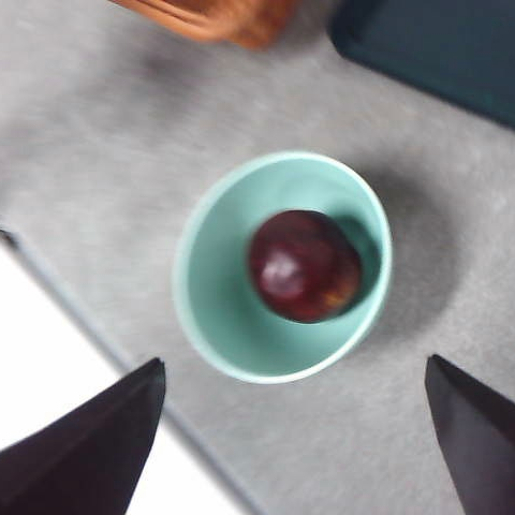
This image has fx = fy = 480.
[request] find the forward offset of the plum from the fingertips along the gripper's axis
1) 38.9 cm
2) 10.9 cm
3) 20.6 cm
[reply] 2
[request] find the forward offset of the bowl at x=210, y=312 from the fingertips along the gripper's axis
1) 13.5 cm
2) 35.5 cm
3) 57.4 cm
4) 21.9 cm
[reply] 1
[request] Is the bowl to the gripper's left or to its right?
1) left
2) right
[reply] 1
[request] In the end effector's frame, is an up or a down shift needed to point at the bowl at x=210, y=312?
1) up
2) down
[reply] 2
